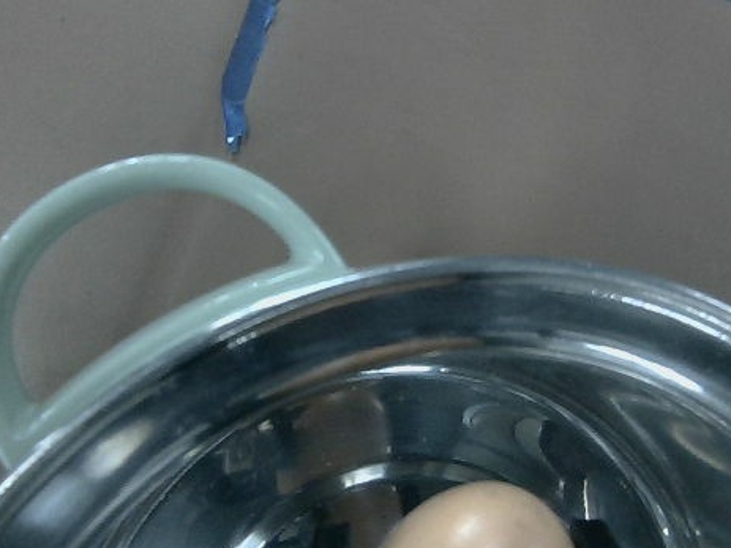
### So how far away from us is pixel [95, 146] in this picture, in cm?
25.6 cm.

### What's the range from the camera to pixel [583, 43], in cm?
28.9 cm.

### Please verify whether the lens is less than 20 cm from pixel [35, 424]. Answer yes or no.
Yes.

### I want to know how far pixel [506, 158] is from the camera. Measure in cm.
27.9 cm.

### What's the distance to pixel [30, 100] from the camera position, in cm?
25.4 cm.

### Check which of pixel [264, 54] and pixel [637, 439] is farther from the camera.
Pixel [264, 54].

